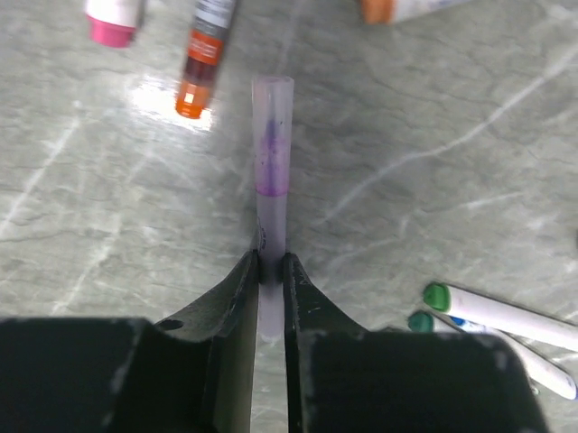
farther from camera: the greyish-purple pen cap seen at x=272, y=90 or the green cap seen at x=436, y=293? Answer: the green cap
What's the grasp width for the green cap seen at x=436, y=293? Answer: 1.2 centimetres
